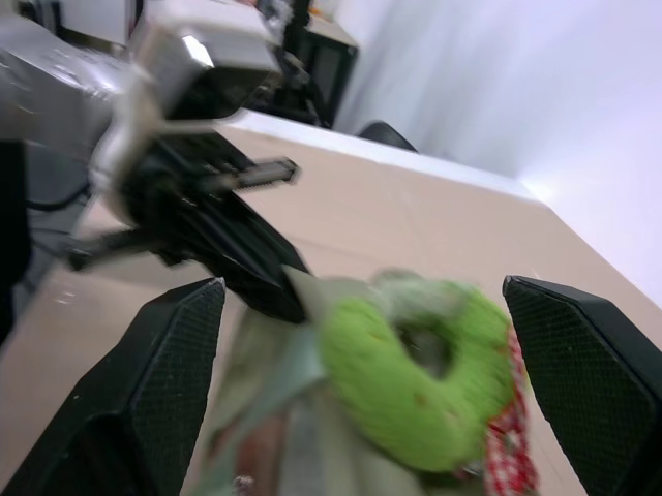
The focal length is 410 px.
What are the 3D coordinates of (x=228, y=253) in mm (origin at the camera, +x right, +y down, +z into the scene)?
(-39, 2, 162)

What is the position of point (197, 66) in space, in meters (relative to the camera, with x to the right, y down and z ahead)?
(-0.043, -0.061, 0.136)

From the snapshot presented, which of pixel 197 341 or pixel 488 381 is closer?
pixel 197 341

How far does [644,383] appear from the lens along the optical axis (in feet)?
0.198

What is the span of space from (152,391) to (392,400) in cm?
7.7

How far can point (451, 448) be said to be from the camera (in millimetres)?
121

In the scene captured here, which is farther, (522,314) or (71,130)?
(71,130)

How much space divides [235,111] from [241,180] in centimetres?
2.9

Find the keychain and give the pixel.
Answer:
[413, 378]

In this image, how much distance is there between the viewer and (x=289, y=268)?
0.162m

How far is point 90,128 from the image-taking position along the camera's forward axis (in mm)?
203

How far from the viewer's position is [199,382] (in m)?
0.082

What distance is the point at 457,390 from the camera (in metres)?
0.132

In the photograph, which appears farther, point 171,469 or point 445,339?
point 445,339

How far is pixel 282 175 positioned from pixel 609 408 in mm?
157

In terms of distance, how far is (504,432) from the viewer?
12.8cm

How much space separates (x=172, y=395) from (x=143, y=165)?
0.127 m

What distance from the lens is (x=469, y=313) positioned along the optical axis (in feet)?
0.504
